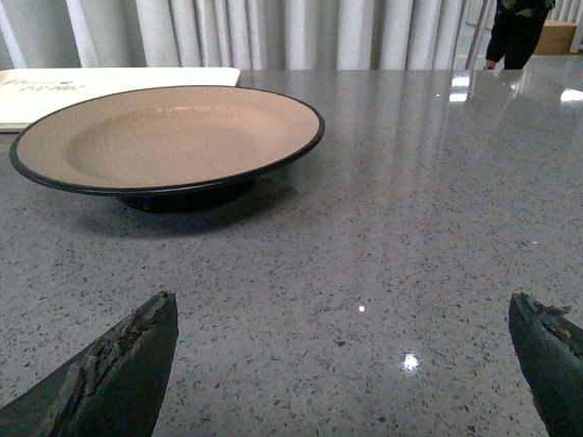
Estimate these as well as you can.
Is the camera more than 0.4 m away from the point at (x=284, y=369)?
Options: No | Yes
No
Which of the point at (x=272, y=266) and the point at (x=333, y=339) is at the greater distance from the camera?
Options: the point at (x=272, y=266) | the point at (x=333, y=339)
the point at (x=272, y=266)
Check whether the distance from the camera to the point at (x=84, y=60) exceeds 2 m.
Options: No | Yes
No
